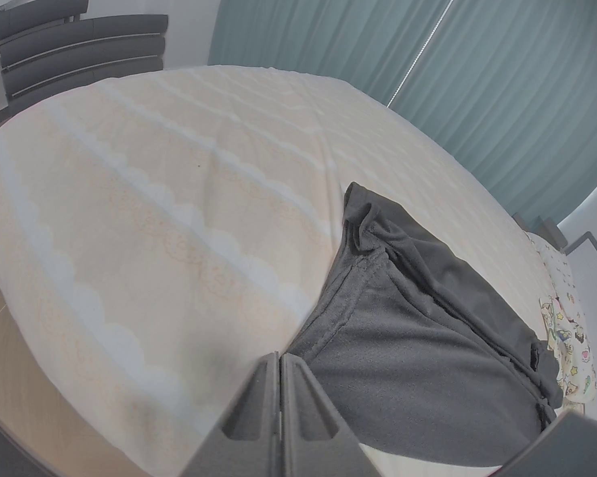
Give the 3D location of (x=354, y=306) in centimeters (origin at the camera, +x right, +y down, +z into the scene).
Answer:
(3.4, 4.1, 12.1)

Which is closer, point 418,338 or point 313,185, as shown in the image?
point 418,338

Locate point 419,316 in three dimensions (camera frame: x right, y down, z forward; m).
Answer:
(0.091, 0.057, 0.140)

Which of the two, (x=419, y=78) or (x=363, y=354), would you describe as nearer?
(x=363, y=354)

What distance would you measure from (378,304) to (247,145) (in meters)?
0.188

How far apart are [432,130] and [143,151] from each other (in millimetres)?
1696

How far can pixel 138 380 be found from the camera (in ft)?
0.209

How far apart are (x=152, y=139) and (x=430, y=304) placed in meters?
0.277

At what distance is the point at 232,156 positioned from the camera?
181 mm

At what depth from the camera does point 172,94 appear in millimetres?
226

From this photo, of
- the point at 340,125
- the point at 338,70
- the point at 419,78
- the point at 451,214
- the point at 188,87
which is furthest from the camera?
the point at 338,70

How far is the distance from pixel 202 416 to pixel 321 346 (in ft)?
0.217

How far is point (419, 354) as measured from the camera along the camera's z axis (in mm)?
123

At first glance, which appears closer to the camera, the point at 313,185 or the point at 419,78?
the point at 313,185

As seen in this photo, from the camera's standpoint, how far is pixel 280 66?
1444mm

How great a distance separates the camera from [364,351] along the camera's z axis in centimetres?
10.7

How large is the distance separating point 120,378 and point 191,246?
0.256 ft

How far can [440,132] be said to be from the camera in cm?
123.9

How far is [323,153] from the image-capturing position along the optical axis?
0.250 m

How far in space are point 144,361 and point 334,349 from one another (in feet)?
0.305

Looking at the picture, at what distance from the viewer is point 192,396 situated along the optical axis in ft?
0.226

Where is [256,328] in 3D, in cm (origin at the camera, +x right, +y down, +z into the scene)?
(-2.1, 4.5, 9.9)

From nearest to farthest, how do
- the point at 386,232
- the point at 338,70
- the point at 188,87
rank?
the point at 386,232
the point at 188,87
the point at 338,70
